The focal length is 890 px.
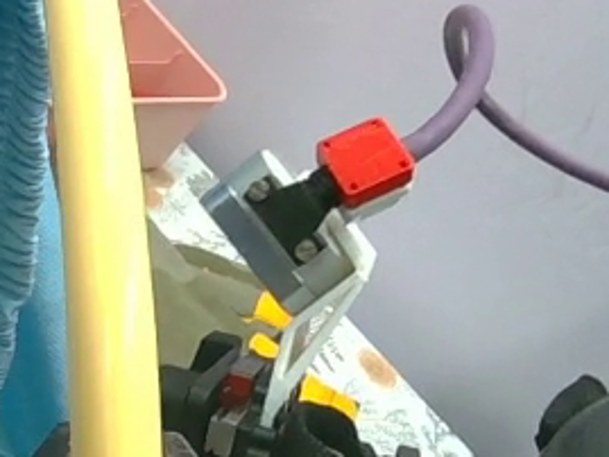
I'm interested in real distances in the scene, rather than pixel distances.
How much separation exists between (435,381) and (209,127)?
310 millimetres

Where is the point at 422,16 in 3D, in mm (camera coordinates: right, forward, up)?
(88, 755, 164)

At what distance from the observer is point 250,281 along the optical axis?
63.7cm

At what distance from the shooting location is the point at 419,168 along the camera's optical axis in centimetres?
77.2

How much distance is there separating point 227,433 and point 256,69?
25.34 inches

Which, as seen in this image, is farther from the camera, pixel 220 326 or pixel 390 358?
pixel 390 358

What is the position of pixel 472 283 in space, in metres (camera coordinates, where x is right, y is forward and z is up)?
(0.134, 0.765, -0.047)

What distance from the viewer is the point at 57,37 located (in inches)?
5.00

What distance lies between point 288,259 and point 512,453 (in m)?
0.594

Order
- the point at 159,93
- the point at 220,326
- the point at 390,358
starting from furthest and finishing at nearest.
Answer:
1. the point at 390,358
2. the point at 159,93
3. the point at 220,326

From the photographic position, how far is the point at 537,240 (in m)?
0.739

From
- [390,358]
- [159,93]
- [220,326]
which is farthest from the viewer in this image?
[390,358]

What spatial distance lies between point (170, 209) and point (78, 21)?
59.0cm

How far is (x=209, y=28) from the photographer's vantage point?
0.838 meters

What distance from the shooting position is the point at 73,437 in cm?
10.6

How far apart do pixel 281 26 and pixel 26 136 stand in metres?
0.637

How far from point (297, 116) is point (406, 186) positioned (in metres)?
0.589

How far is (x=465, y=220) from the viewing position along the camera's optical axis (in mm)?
762

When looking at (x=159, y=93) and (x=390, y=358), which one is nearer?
(x=159, y=93)

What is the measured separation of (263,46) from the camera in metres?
0.816

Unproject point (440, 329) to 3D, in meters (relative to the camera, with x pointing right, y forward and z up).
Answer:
(0.112, 0.781, -0.086)

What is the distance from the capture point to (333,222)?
23.2 cm
